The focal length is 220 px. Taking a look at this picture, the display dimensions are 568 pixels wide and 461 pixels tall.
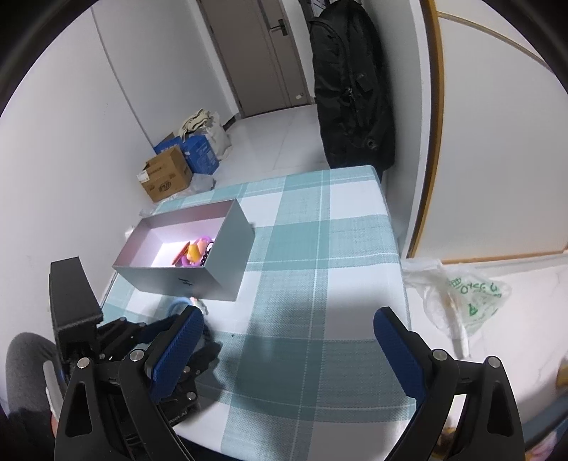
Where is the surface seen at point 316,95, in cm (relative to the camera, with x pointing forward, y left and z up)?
(37.7, -5.6, 31.6)

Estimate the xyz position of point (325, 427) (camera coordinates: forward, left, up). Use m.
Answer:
(0.123, -0.027, -0.139)

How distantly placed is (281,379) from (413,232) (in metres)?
0.39

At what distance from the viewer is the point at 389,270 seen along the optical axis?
0.20 meters

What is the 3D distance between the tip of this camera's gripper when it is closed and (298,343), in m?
0.07

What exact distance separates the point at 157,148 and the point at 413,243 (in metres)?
1.50

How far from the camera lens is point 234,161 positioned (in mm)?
1453

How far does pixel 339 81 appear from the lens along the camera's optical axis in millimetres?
314

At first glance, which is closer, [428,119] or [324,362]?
[324,362]

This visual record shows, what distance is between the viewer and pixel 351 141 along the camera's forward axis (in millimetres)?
409

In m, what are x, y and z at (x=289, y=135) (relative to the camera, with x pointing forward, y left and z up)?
(1.543, 0.002, 0.855)

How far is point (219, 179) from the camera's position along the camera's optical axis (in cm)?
133.0

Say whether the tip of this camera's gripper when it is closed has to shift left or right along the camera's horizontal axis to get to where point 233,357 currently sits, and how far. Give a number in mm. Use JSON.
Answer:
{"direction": "left", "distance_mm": 54}

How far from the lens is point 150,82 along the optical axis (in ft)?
3.21

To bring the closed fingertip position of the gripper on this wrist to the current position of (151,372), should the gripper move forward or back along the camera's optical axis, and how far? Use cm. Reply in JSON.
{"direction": "back", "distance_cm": 7.2}

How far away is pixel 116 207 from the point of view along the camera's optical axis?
90.8 cm

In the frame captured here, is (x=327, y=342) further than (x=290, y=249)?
No

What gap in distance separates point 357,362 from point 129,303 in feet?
1.04

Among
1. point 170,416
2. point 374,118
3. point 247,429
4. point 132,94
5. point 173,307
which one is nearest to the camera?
point 170,416

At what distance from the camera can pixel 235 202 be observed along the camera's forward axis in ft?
0.77

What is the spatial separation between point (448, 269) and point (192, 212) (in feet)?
1.82

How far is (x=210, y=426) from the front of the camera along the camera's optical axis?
137 millimetres

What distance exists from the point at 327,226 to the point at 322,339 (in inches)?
5.33

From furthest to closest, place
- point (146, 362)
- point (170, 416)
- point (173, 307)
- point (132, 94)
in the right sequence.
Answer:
point (132, 94), point (173, 307), point (170, 416), point (146, 362)

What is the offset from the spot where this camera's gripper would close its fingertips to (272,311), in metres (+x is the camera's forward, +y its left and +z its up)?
(0.076, 0.017, -0.027)

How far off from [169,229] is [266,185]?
0.568 ft

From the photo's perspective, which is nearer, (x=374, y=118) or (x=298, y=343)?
(x=298, y=343)
